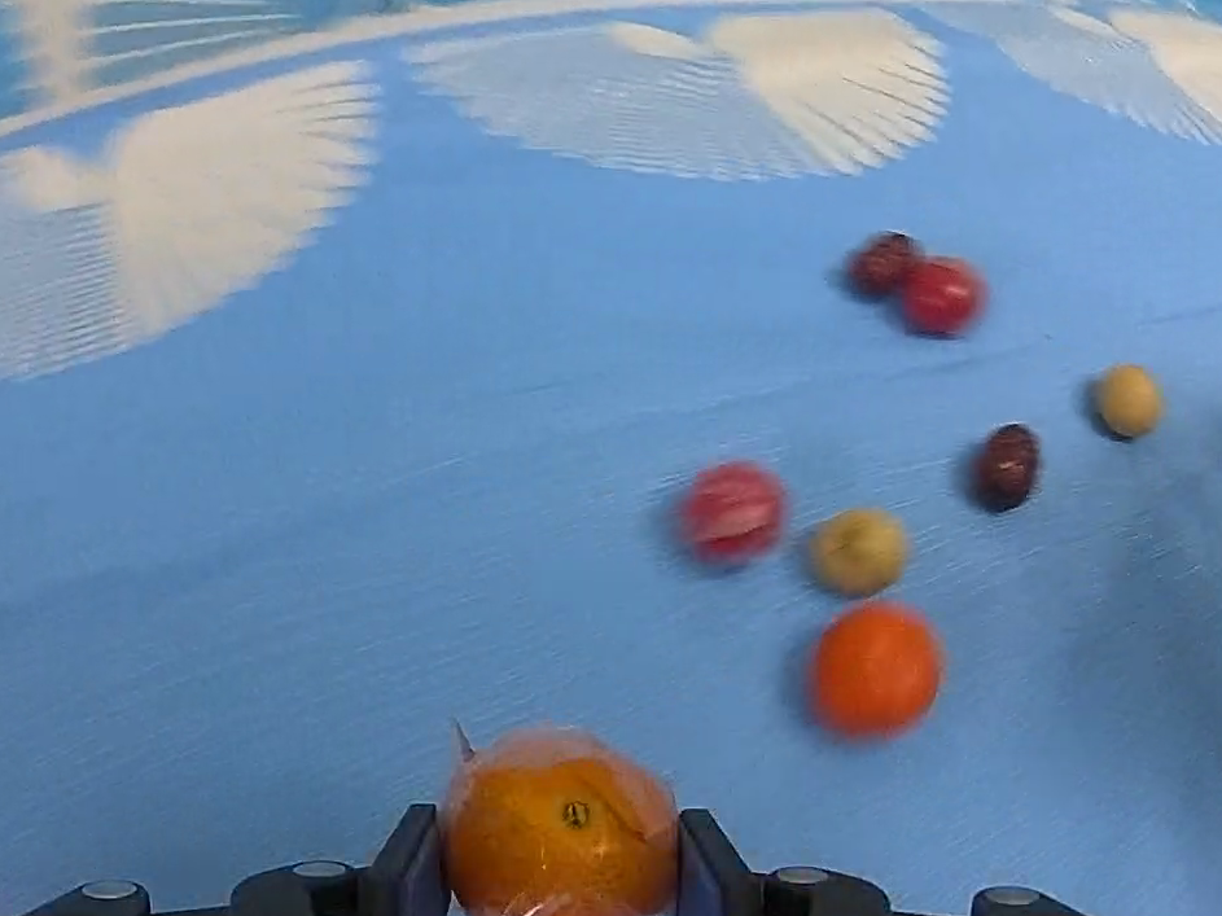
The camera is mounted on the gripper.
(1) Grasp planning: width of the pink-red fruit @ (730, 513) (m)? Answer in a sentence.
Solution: The width of the pink-red fruit @ (730, 513) is 0.032 meters.
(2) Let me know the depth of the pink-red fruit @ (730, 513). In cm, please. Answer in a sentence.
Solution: Measured from the camera, the pink-red fruit @ (730, 513) is 27.7 centimeters away.
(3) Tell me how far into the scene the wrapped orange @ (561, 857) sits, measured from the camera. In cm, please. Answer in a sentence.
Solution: The wrapped orange @ (561, 857) lies at roughly 12.1 centimeters from the camera.
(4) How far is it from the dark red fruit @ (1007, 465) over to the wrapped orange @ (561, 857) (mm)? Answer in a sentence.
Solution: The dark red fruit @ (1007, 465) and the wrapped orange @ (561, 857) sit about 233 millimeters from each other.
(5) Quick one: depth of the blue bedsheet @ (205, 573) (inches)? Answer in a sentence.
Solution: Looking through the camera, the blue bedsheet @ (205, 573) is about 11.5 inches away.
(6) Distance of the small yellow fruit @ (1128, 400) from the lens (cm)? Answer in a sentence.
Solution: The small yellow fruit @ (1128, 400) appears at a camera distance of 30.7 centimeters.
